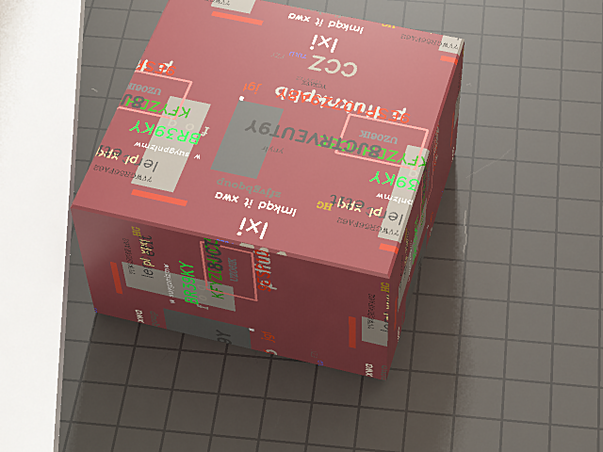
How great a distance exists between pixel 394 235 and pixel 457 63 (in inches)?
2.75

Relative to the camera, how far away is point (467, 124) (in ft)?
1.782

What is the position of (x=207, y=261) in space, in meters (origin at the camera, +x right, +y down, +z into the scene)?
(-0.027, 0.010, 0.458)

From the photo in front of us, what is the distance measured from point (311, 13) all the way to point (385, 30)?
0.97 inches

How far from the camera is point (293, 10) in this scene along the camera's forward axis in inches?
19.67

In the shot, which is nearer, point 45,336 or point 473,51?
point 45,336

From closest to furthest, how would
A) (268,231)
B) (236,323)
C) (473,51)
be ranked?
(268,231), (236,323), (473,51)

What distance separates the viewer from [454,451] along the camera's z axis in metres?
0.468

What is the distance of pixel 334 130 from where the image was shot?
47.0cm

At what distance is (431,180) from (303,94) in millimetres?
47

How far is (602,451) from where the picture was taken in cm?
46.6

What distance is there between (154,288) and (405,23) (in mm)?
156

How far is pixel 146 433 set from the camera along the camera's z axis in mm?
474

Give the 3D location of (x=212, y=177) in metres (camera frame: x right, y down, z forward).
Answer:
(-0.026, -0.014, 0.460)

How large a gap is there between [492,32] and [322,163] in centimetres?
13.3

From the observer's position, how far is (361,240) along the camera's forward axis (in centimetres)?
44.5

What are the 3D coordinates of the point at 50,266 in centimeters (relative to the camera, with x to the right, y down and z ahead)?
(-8.0, 1.3, 50.2)

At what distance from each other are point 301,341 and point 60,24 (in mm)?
163

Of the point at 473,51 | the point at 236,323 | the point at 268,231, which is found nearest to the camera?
the point at 268,231

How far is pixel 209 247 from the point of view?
45.2cm

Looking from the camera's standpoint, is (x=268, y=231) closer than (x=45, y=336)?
Yes

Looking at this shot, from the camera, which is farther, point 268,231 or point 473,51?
point 473,51

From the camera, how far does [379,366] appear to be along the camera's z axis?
0.477m
